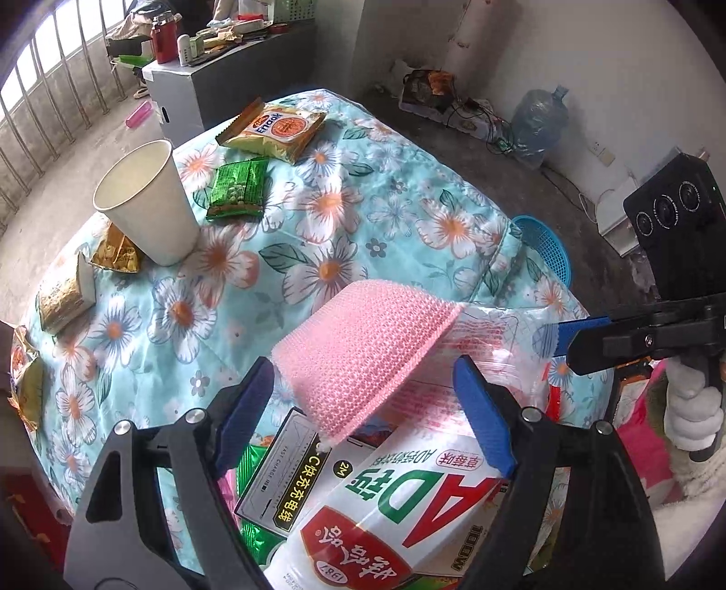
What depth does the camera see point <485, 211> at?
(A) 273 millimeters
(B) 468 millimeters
A
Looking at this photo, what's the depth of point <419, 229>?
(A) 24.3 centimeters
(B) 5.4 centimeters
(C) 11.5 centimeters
A
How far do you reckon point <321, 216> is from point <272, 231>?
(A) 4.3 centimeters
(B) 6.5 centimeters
A
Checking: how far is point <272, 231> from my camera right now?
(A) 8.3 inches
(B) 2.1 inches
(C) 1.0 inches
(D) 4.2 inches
A
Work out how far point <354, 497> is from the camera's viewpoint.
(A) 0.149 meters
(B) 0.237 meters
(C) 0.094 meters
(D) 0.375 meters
C
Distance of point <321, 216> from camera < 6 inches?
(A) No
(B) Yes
A
